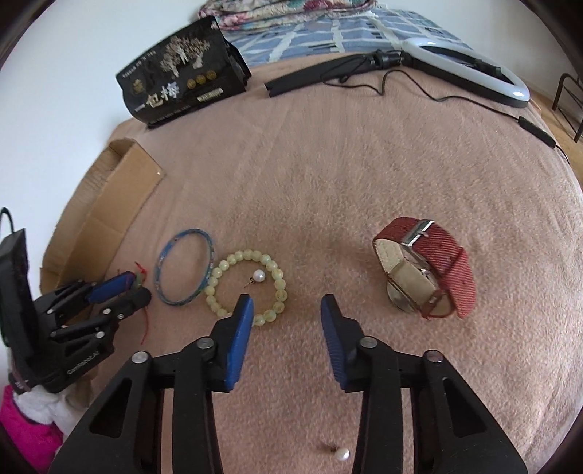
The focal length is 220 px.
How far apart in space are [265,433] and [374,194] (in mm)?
182

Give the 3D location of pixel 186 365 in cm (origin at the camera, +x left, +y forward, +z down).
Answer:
(3.4, 6.3, 4.2)

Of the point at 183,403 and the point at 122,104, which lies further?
the point at 122,104

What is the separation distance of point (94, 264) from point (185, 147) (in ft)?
0.638

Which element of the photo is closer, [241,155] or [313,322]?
[313,322]

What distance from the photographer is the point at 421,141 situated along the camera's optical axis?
162 millimetres

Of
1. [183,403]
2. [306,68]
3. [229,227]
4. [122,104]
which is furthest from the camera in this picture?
[122,104]

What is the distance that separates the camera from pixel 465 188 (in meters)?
0.132

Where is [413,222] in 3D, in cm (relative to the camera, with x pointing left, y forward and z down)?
(-6.0, 9.3, -1.0)

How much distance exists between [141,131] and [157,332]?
442 millimetres

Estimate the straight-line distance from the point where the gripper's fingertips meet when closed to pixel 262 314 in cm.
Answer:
2.2

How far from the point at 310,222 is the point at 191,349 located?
115 millimetres

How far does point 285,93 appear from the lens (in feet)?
0.840

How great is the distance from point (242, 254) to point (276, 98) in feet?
0.726

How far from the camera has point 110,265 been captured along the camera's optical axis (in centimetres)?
21.6

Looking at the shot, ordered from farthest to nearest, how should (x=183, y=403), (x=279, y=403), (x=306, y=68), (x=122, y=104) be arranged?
(x=122, y=104), (x=306, y=68), (x=279, y=403), (x=183, y=403)

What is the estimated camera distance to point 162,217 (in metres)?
0.215

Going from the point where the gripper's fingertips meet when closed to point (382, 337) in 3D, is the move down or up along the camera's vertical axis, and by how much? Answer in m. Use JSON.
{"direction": "down", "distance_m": 0.018}

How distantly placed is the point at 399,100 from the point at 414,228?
0.201m

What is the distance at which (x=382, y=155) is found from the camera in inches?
6.57

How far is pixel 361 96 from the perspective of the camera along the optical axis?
212mm

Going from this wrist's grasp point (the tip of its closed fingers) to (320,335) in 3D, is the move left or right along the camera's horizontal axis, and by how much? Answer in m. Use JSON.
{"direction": "right", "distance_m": 0.019}

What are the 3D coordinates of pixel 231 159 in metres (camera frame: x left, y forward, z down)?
(0.057, 0.218, -0.086)

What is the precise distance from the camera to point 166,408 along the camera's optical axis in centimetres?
12.6

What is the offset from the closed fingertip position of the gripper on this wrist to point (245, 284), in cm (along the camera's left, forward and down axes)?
(3.0, 2.4, -0.7)

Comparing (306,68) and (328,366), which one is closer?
(328,366)

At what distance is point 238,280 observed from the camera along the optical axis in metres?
0.157
